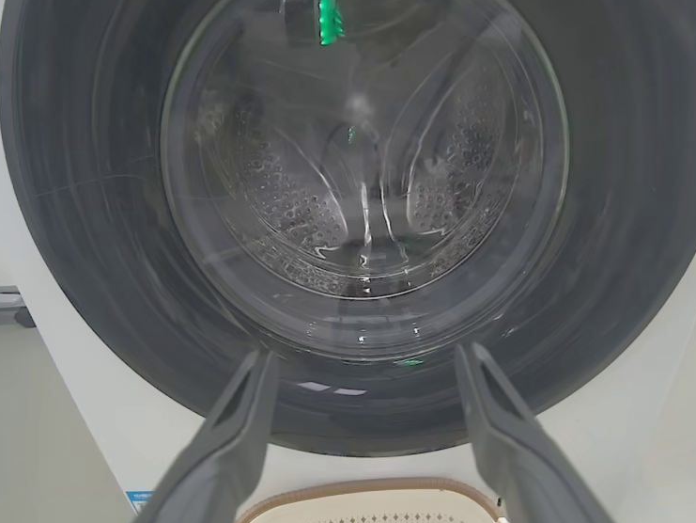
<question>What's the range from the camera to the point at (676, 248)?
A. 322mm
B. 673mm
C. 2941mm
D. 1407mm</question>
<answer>A</answer>
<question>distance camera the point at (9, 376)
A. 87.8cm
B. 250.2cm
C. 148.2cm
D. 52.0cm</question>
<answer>A</answer>
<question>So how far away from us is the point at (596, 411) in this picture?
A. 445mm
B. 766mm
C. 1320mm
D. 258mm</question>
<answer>A</answer>
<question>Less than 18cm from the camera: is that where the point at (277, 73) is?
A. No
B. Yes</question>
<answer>A</answer>
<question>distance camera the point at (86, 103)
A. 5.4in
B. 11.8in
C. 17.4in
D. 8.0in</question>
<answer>B</answer>
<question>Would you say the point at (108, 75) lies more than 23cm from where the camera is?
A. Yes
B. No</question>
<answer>A</answer>
